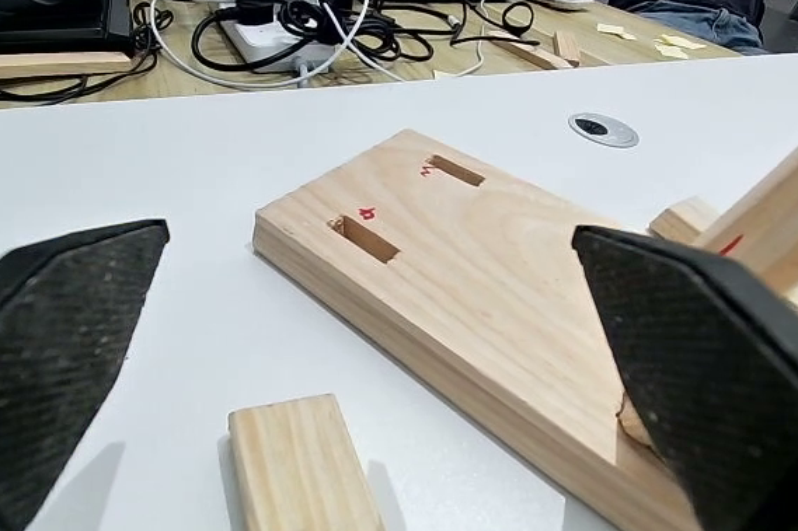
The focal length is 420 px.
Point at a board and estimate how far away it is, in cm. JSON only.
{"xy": [303, 484], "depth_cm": 12.7}
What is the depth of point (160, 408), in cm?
16.1
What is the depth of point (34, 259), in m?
0.06
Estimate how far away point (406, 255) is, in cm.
19.5
